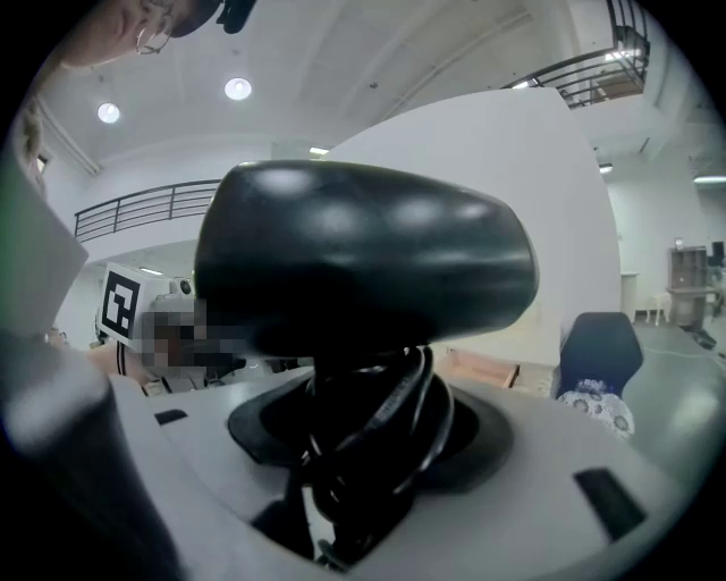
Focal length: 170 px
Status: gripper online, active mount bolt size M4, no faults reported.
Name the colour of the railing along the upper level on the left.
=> Black
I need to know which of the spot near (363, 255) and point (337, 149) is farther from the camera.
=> Point (337, 149).
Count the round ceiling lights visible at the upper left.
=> Two
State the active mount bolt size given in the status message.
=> The active mount bolt size is M4.
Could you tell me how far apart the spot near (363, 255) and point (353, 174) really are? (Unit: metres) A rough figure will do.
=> 0.04 meters.
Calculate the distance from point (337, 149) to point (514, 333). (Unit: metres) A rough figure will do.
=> 2.80 meters.
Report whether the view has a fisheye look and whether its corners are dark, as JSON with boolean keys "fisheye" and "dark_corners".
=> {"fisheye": true, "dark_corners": true}
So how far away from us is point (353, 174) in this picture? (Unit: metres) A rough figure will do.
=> 0.06 meters.
